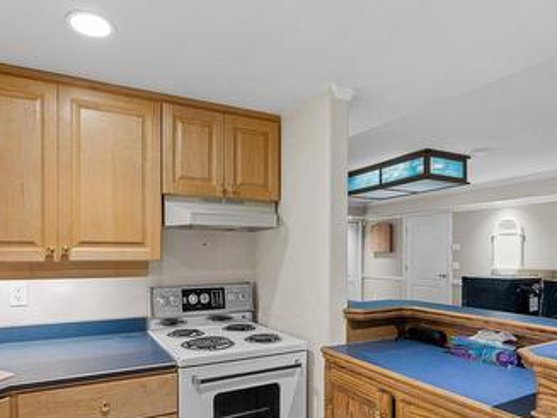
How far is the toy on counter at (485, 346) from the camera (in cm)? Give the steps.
Opposite edges: (448, 343), (520, 356)
True size ≈ 30.0 cm
Size in pixels = √((520 - 448)² + (356 - 343)²) = 73 px
Focal length ≈ 380 px
Depth = focal length · true size / size in pixels = 380 · 30.0 / 73 = 156.2 cm
